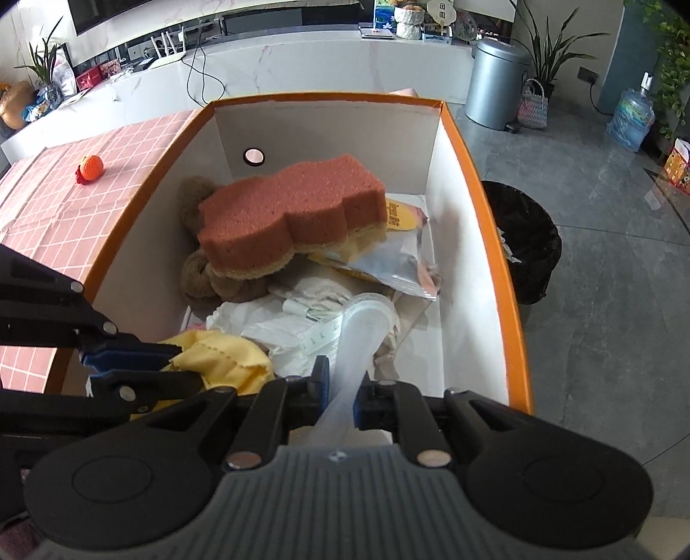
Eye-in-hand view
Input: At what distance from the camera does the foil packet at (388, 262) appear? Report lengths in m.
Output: 0.214 meters
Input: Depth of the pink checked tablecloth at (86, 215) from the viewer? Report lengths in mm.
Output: 343 millimeters
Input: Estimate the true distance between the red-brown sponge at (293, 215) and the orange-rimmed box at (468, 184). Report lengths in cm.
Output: 11.2 centimeters
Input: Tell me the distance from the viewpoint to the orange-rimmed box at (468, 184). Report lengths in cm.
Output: 18.8 centimeters
